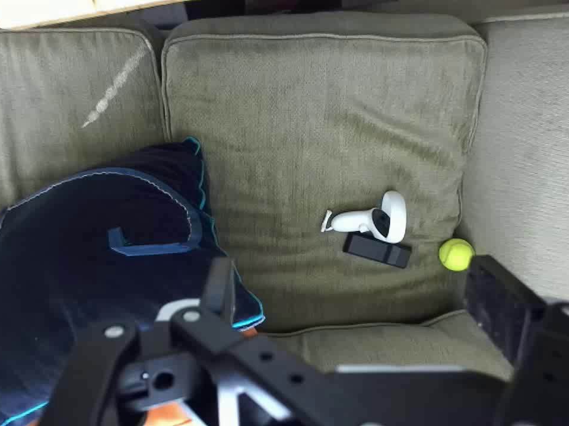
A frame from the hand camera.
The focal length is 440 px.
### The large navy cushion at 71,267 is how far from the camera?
19.0 inches

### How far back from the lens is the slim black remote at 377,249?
33.2 inches

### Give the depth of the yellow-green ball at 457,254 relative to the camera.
33.2 inches

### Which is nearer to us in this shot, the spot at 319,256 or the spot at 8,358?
the spot at 8,358

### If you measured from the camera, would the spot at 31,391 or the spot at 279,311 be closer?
the spot at 31,391

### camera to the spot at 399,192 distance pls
32.6 inches

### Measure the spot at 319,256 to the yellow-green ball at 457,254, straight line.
10.3 inches

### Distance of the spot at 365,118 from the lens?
30.5 inches

